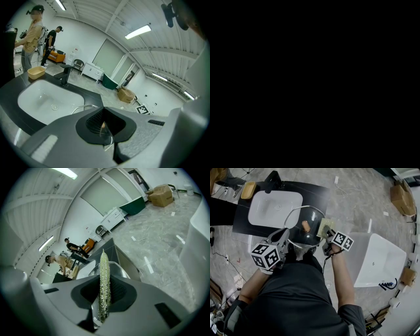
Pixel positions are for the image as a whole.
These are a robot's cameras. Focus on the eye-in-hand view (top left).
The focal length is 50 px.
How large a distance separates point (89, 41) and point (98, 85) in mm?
2590

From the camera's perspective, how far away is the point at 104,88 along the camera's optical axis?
2843 millimetres

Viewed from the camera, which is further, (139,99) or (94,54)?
(139,99)

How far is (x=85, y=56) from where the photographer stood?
2648 mm

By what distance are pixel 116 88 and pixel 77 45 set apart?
4021mm

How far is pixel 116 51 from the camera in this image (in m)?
2.912

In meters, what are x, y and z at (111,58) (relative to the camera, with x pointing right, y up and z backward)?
(0.460, 1.584, -3.044)

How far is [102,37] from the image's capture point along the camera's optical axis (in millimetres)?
2364

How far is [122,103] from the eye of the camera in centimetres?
242.6

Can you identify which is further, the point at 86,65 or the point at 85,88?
the point at 86,65

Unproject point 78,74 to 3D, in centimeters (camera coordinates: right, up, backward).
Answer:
(-140.4, 46.3, -254.4)

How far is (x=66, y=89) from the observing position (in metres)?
0.369

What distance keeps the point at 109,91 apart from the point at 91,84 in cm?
111.5

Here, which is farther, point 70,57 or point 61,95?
point 70,57

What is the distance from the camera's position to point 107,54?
289.7 centimetres

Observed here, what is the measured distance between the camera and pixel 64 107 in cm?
26.6

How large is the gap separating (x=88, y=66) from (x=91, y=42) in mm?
1535

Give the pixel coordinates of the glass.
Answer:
[105, 131]
